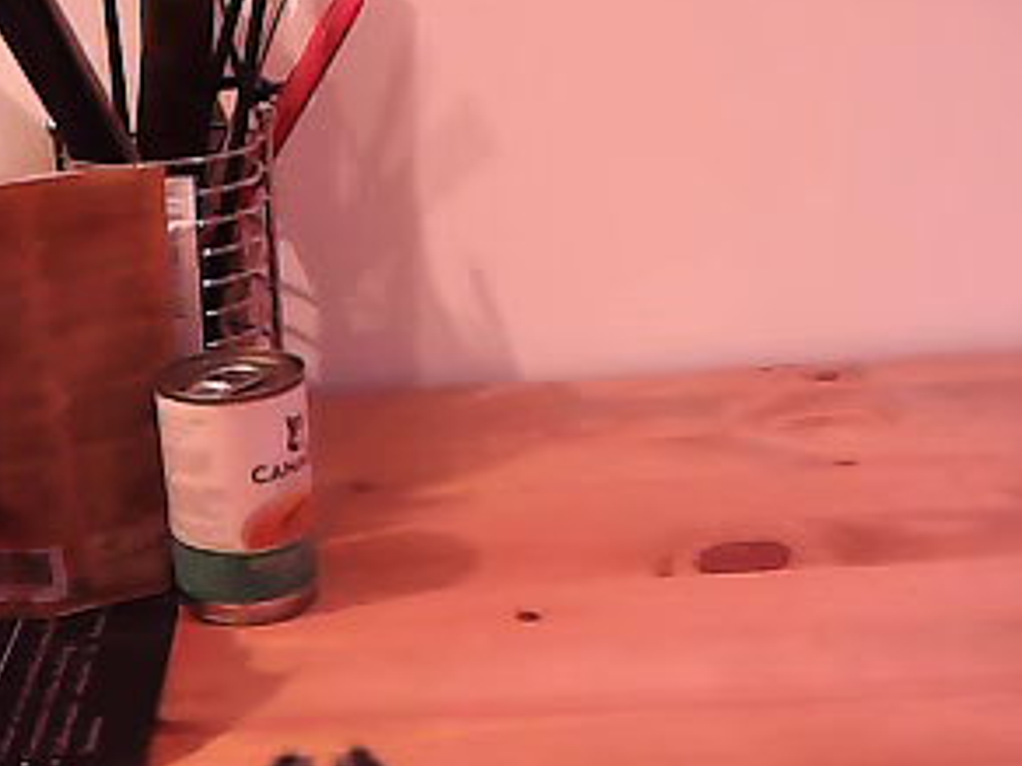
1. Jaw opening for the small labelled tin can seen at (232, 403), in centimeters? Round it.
5 centimeters
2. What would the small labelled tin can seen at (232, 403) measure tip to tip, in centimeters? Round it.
10 centimeters
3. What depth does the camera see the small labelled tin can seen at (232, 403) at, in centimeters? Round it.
53 centimeters
